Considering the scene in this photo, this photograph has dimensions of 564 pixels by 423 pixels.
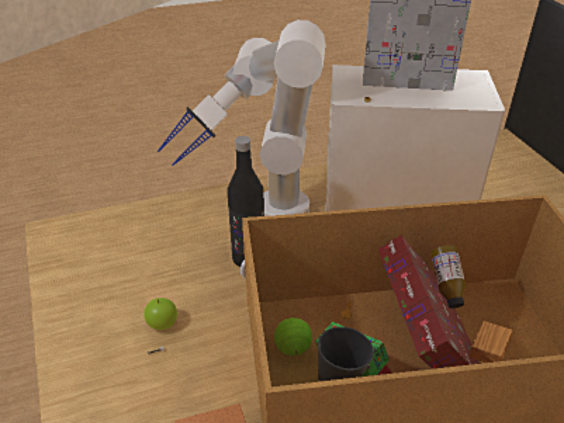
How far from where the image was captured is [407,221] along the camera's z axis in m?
1.161

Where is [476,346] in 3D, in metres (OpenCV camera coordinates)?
(0.330, 0.229, 0.985)

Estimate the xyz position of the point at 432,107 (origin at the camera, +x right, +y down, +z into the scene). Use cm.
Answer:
(32.0, -21.8, 129.4)

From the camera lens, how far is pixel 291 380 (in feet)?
3.536

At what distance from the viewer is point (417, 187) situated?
55.44 inches

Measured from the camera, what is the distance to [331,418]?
855 millimetres

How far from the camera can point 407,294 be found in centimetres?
103.2

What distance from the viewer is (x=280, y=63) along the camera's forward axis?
1.220 m

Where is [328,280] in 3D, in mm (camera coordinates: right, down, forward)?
(96, 143, 1228)

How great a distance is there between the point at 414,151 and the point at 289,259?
0.401m

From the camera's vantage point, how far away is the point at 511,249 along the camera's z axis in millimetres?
1243

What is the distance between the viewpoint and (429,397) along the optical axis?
855mm

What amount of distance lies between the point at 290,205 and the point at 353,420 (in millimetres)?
671

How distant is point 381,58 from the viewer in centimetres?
133.4
